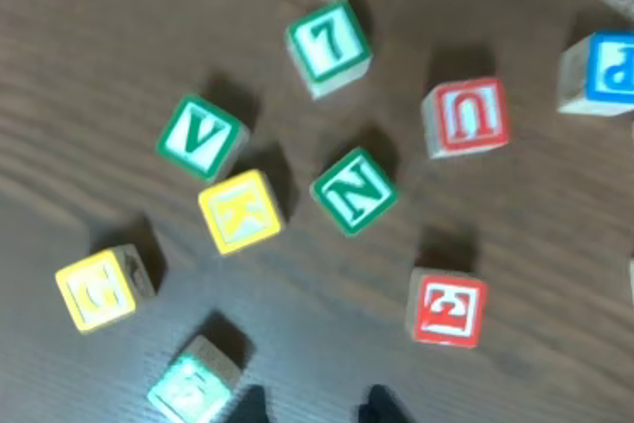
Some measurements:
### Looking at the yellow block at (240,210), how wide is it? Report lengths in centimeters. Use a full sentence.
Width-wise, the yellow block at (240,210) comes in at 3.1 cm.

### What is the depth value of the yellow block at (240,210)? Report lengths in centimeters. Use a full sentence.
The range from the camera to the yellow block at (240,210) is 24.8 cm.

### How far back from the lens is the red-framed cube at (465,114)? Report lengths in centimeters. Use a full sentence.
The z-distance from the camera to the red-framed cube at (465,114) is 24.4 cm.

